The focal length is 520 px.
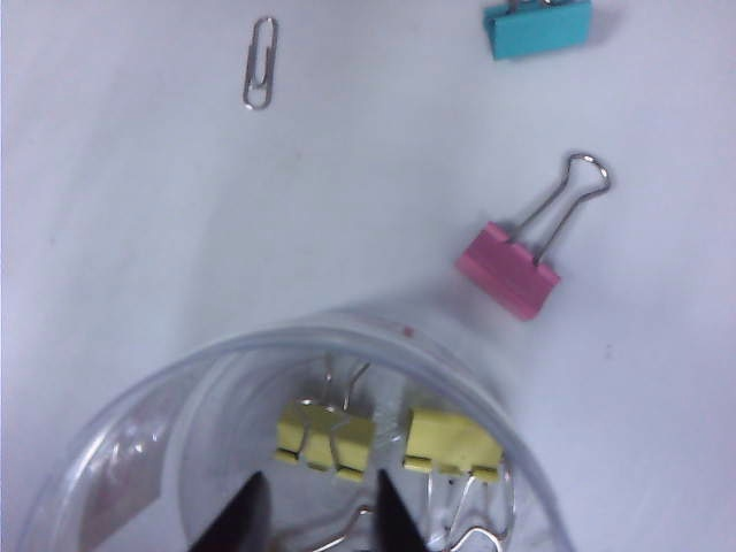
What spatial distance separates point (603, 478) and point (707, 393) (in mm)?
37

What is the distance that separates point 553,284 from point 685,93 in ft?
0.216

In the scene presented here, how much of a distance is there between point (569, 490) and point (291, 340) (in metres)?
0.089

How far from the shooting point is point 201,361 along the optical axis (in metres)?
0.156

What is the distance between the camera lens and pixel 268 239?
0.512ft

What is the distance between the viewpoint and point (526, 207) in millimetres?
150

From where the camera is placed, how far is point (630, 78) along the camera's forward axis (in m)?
0.149

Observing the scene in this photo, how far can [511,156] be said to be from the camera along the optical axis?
151mm

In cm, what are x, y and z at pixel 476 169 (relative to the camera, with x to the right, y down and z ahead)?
(3.0, -3.0, 15.2)

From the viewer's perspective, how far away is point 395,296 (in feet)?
0.500

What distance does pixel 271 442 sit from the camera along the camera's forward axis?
15.4cm

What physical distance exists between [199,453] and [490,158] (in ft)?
0.398

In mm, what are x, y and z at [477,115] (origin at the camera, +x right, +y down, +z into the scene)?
(30, -46, 152)

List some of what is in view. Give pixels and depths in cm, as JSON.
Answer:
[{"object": "pink clip", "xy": [510, 270], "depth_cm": 14.3}, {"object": "teal clip", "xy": [538, 24], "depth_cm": 14.0}]

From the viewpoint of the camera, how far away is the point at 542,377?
0.486 ft
